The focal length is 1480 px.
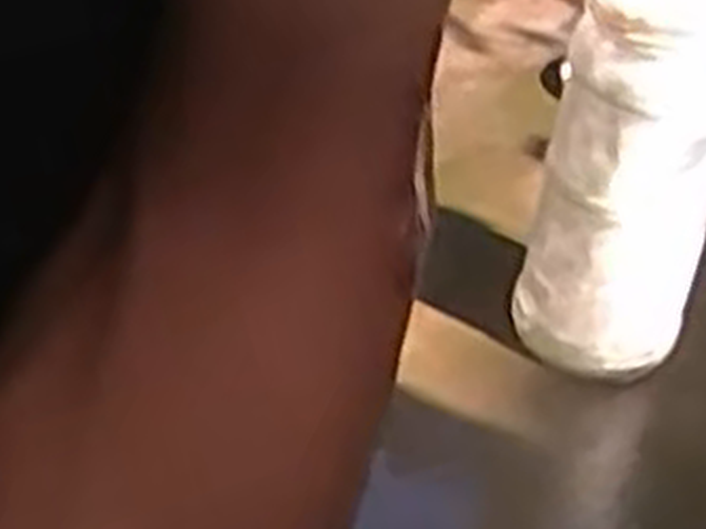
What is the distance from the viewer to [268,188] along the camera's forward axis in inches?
9.90

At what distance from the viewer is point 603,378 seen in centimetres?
69.5

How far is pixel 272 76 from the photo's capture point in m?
0.243

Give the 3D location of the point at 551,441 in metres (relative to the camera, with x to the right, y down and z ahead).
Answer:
(0.089, 0.079, 0.660)

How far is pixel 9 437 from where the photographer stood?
0.886ft

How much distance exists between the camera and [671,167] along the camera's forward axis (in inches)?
24.48

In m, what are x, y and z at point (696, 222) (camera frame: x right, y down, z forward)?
(0.152, -0.019, 0.656)

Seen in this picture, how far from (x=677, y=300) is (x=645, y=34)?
0.143m

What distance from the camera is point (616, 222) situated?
0.635 metres

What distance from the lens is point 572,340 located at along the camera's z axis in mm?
689

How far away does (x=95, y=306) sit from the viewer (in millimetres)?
272

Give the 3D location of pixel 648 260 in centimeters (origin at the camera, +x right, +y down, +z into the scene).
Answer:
(13.0, -0.2, 65.3)

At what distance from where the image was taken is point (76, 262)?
27.7 centimetres

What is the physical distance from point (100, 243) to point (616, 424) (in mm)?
451
